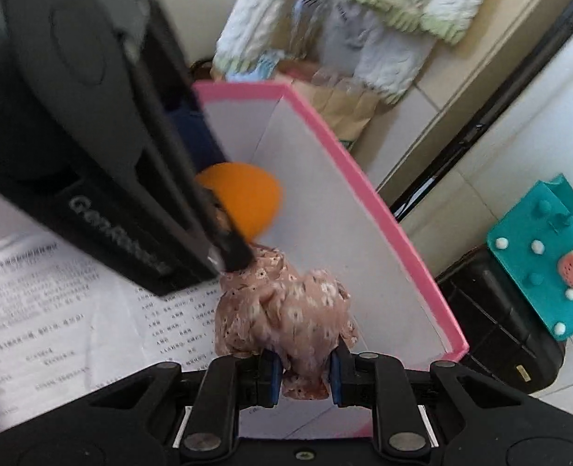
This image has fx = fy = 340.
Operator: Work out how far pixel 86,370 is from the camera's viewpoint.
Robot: about 177 millimetres
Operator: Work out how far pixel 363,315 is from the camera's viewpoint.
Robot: about 211 millimetres
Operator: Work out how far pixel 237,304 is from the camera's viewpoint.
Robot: about 121 millimetres
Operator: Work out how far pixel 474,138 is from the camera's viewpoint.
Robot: about 771 millimetres
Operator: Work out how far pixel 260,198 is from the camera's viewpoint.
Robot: about 157 millimetres
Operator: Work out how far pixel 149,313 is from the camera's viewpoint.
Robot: about 214 millimetres
